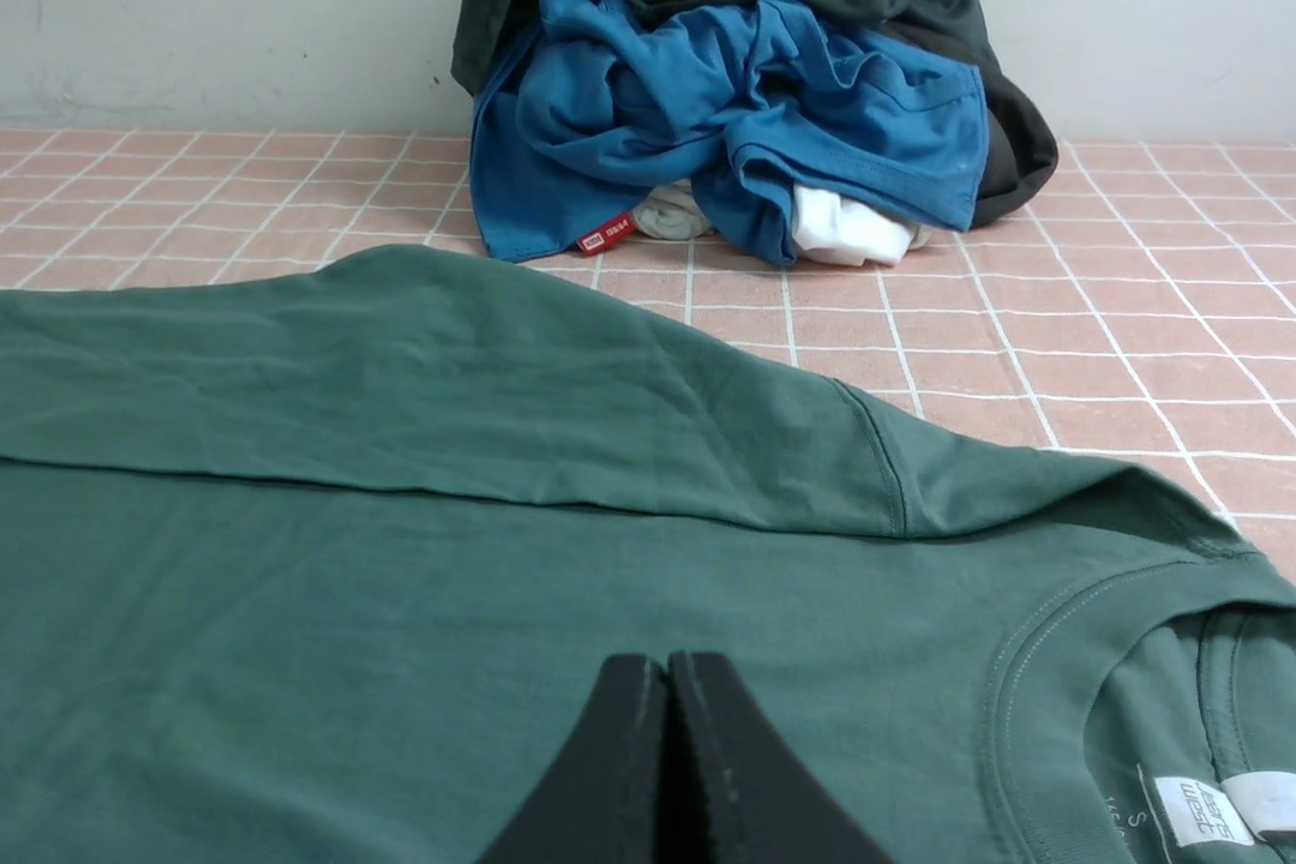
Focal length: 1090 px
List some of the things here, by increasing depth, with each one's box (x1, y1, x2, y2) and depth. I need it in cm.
- blue cloth: [470, 0, 988, 265], 54.3 cm
- white cloth: [791, 185, 930, 266], 54.4 cm
- white cloth: [631, 180, 712, 241], 59.4 cm

